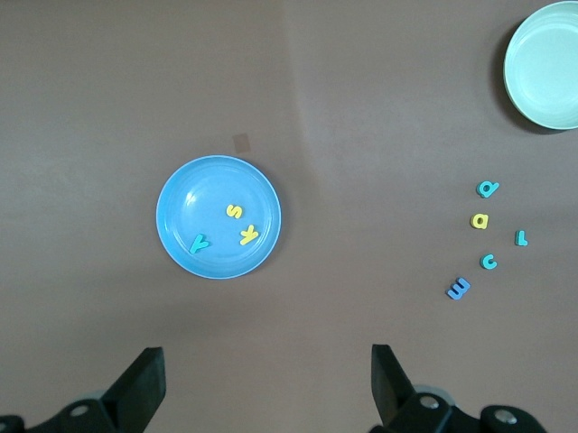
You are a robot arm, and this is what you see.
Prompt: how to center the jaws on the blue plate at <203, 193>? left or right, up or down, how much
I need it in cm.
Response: Left 13.4 cm, up 7.0 cm

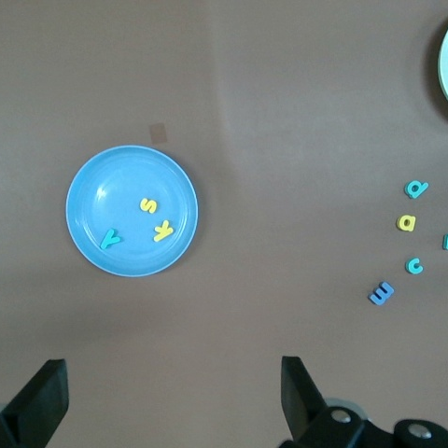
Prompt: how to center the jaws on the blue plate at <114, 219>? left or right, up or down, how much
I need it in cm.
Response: Left 12.2 cm, up 4.0 cm

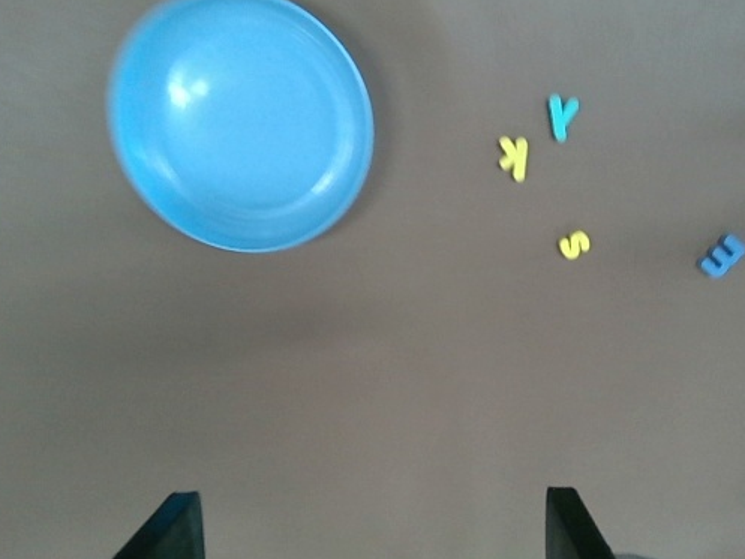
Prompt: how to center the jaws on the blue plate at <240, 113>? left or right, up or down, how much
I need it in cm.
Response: Left 12.8 cm, up 16.8 cm

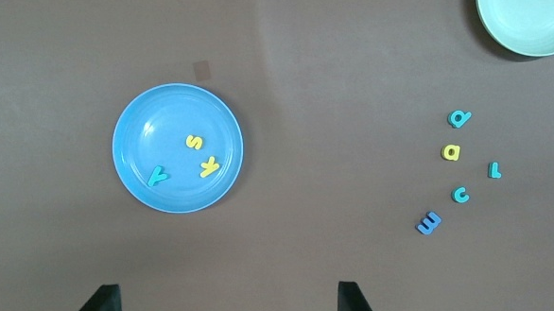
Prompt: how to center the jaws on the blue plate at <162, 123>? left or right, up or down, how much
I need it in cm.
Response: Left 13.4 cm, up 7.0 cm

